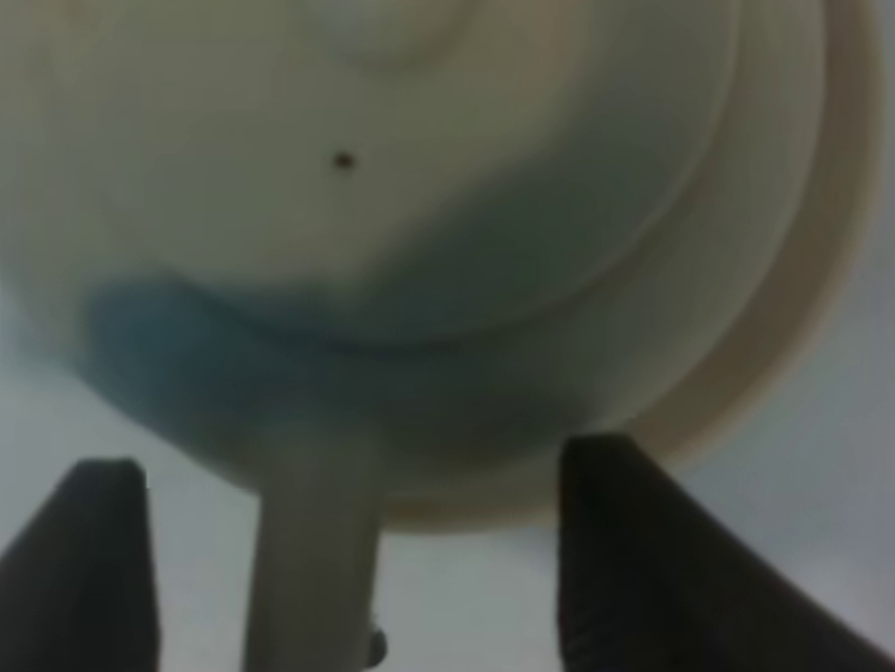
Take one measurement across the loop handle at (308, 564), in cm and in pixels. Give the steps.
Actual size ≈ 1.0 cm
Endpoints: (257, 560), (373, 571)
Apparent size = √((373 − 257)² + (571 − 560)²) = 117 px
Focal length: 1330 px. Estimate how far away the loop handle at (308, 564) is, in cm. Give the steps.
Depth = focal length × actual size ÷ apparent size = 1330 × 1.0 ÷ 117 = 11.4 cm
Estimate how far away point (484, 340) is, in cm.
11.2
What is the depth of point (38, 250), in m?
0.122
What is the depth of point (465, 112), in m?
0.108
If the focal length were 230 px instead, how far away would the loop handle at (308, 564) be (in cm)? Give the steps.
Depth = focal length × actual size ÷ apparent size = 230 × 1.0 ÷ 117 = 2.0 cm
